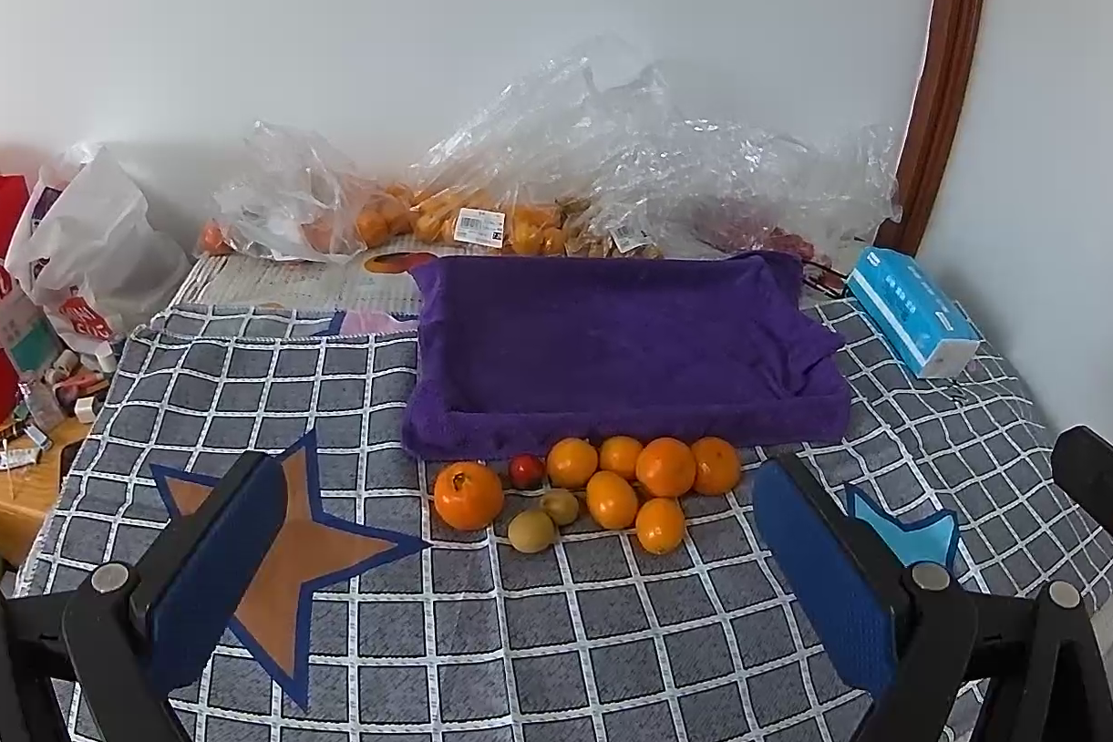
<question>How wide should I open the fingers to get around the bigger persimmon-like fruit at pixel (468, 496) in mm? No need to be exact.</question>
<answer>43 mm</answer>
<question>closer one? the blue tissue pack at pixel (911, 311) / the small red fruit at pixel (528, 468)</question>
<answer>the small red fruit</answer>
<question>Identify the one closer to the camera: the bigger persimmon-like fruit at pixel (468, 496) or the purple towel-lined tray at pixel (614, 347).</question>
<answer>the bigger persimmon-like fruit</answer>
